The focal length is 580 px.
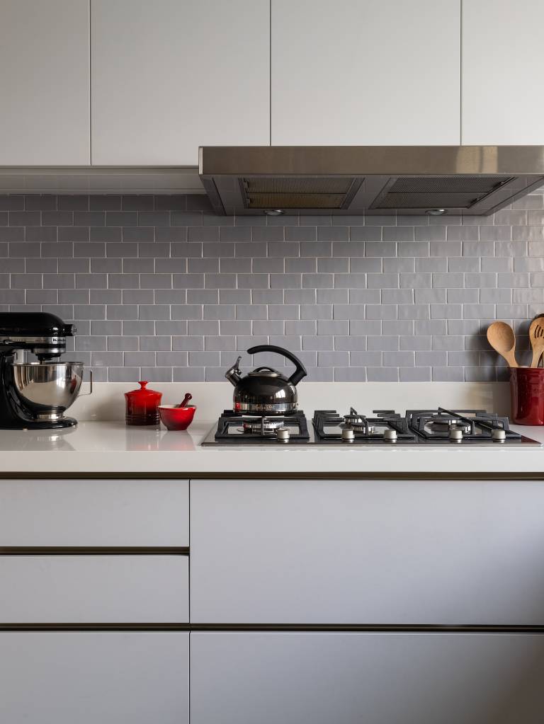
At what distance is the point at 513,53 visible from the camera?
178cm

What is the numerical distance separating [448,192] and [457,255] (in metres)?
0.35

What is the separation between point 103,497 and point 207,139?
1101 mm

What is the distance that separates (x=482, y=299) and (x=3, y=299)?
5.89 ft

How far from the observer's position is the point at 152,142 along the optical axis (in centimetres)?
179

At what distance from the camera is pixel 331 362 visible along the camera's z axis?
2168 millimetres

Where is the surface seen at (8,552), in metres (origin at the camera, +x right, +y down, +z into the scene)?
(-0.69, 0.50, 1.52)

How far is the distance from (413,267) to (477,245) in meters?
0.25

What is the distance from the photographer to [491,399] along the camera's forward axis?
2.16m

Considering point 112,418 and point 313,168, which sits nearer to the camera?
point 313,168

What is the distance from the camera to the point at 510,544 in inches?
59.8

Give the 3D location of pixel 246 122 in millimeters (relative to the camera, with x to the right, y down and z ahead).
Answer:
(-79, -735, 1781)

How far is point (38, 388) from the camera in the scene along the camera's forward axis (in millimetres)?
1852

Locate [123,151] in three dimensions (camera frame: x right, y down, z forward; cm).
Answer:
(-46, -65, 179)

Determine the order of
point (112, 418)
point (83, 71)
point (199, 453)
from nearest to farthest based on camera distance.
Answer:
point (199, 453)
point (83, 71)
point (112, 418)

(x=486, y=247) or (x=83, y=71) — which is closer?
(x=83, y=71)

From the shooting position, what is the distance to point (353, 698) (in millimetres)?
1522

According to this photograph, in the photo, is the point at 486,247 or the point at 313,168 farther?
the point at 486,247

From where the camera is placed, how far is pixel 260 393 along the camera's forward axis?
1773 mm

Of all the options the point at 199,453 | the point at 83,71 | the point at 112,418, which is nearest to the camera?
the point at 199,453

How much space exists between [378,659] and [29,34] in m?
2.08

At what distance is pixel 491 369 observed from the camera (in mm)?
2172

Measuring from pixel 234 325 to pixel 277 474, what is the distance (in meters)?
0.80
